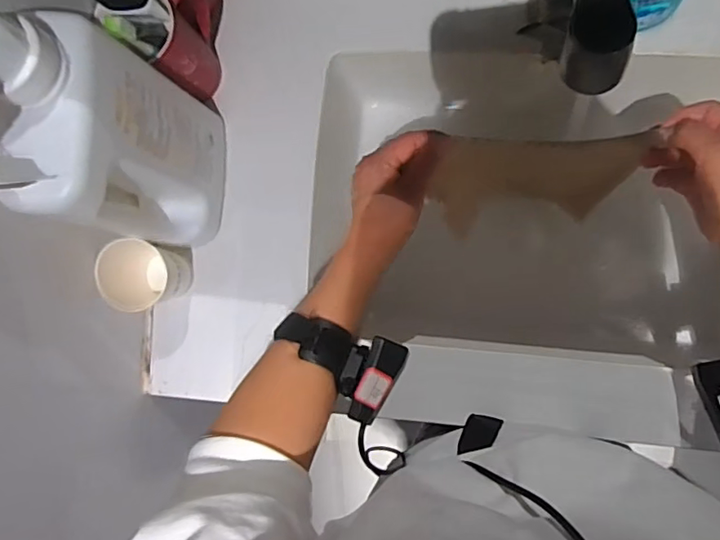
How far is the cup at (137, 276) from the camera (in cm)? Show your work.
Opposite edges: (93, 274), (192, 274)
True span: about 10.9 cm
Apparent span = 192 - 93 = 99 px
Focal length: about 550 px
Distance from the camera = focal length * true span / apparent span = 550 * 10.9 / 99 = 60.6 cm
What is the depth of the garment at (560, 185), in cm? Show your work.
Opposite edges: (432, 170), (644, 163)
True span: about 20.8 cm
Apparent span = sqrt((644 - 432)^2 + (170 - 163)^2) = 212 px
Distance from the camera = focal length * true span / apparent span = 550 * 20.8 / 212 = 54.0 cm
